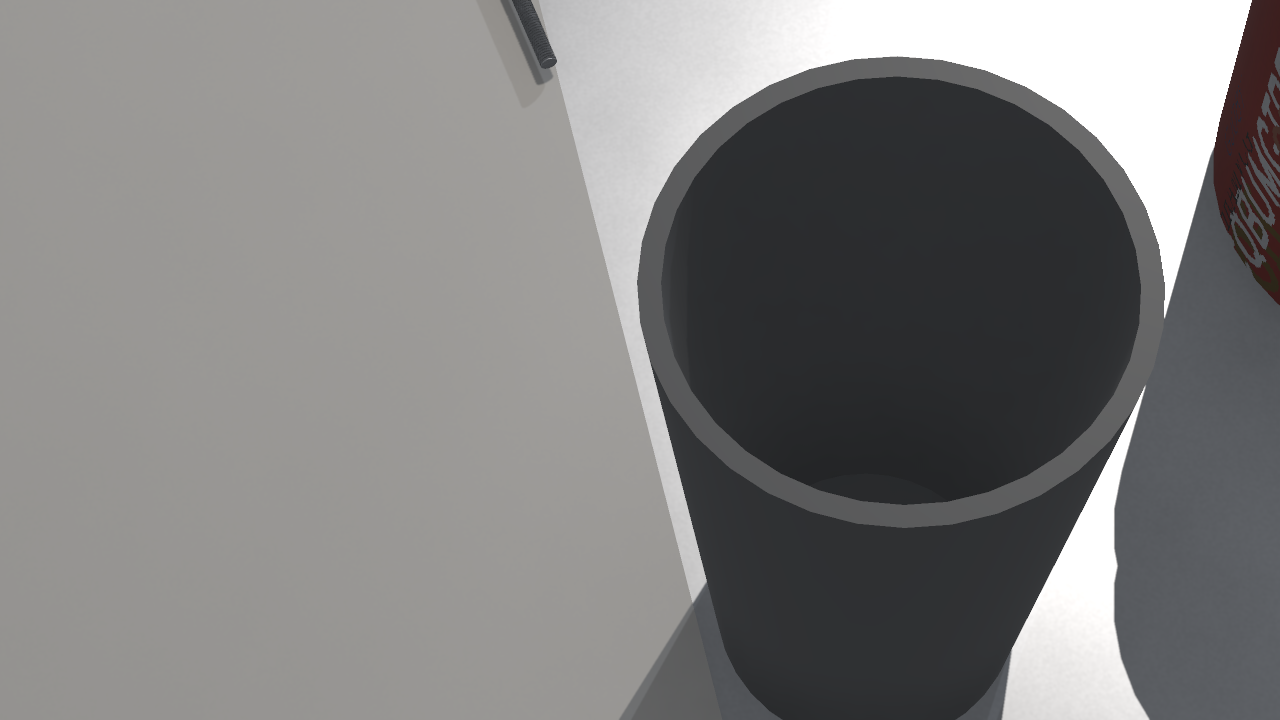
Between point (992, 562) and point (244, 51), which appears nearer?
point (992, 562)

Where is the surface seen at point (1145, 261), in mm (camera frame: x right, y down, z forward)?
(63, -12, 424)

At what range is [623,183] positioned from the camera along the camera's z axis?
55.4cm

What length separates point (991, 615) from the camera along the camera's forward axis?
0.458 meters

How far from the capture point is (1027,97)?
434 mm

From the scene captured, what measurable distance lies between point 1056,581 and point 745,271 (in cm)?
9.1

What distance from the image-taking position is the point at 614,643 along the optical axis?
1.703 ft

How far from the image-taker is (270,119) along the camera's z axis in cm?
56.0

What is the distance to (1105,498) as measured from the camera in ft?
1.733

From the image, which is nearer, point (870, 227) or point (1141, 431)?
point (870, 227)

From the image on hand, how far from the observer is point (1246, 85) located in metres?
0.512

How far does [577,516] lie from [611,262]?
0.147 feet

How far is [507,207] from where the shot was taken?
0.552m

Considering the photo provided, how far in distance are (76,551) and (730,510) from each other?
0.139m

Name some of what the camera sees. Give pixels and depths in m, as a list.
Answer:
- cup (892,369): 0.499 m

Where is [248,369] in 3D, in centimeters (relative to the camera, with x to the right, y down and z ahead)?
(-6.2, 0.2, 54.0)

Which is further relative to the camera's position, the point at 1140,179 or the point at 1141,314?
the point at 1140,179

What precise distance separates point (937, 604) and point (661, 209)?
64 millimetres
